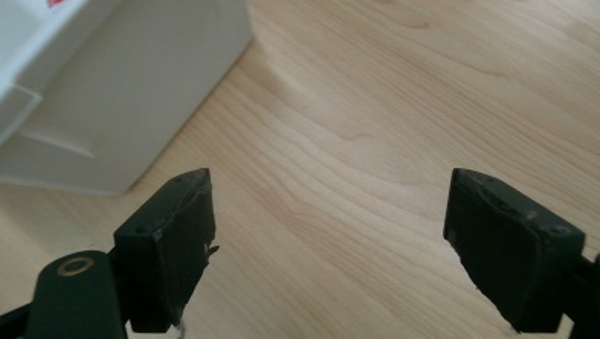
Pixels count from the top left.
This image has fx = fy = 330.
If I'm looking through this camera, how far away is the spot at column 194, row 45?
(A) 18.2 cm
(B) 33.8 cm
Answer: (A)
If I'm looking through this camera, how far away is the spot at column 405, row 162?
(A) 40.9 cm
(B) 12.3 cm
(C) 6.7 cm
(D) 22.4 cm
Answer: (D)
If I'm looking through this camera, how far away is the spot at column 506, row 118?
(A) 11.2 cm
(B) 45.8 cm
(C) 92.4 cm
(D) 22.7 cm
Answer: (D)
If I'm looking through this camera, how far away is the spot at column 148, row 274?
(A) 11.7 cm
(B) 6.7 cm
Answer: (B)
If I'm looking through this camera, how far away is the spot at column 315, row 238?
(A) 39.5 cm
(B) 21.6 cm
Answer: (B)
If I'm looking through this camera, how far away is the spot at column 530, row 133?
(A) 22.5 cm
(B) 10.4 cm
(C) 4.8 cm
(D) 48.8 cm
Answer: (A)
